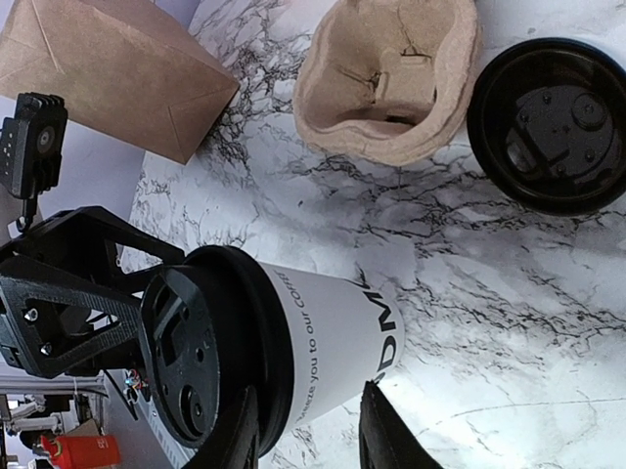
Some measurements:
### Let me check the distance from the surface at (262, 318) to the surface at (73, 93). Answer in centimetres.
31.3 centimeters.

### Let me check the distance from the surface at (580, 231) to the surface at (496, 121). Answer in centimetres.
6.8 centimeters.

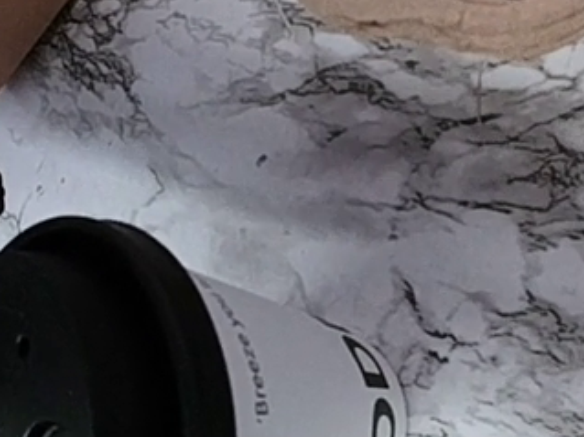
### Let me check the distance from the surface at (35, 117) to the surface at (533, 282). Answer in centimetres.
27.8 centimeters.

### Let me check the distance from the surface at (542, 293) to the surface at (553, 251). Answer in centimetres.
1.2 centimeters.

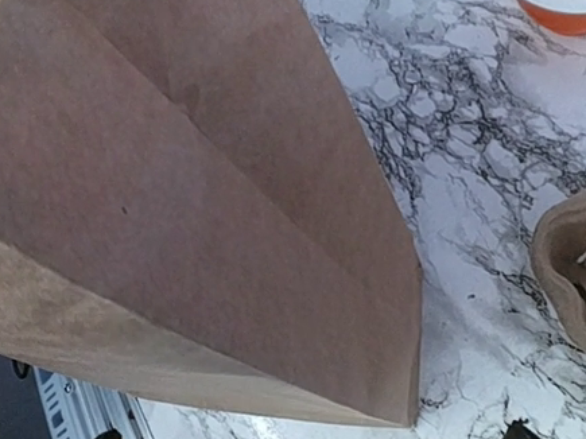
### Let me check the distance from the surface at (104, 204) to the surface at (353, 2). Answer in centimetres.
50.5 centimeters.

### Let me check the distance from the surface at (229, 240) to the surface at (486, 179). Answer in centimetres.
28.5 centimeters.

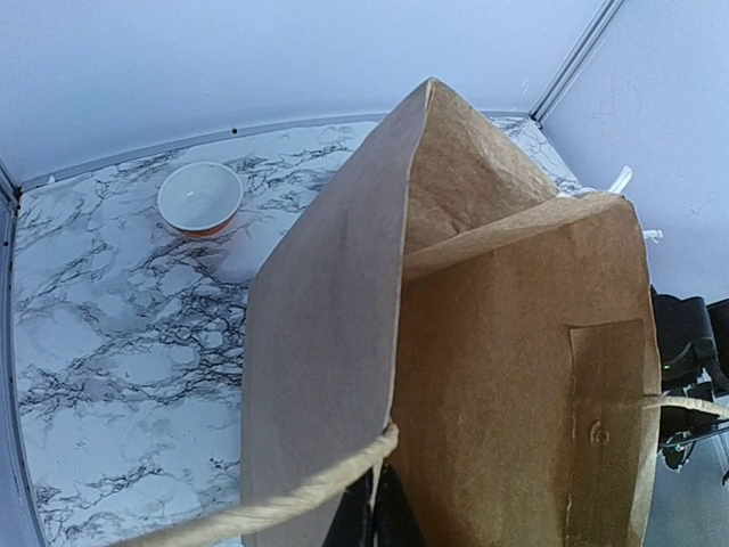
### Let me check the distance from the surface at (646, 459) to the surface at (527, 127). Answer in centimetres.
87.7 centimeters.

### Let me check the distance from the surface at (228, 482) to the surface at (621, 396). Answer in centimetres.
39.5 centimeters.

